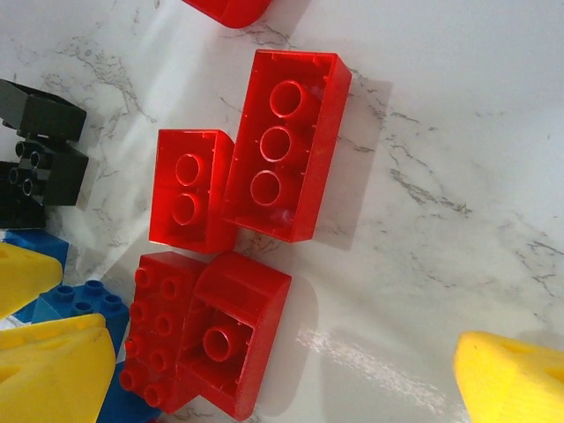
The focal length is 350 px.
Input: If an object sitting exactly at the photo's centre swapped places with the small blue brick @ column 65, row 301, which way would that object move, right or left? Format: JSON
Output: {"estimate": "left"}
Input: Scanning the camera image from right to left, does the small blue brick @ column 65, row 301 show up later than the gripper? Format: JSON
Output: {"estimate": "yes"}
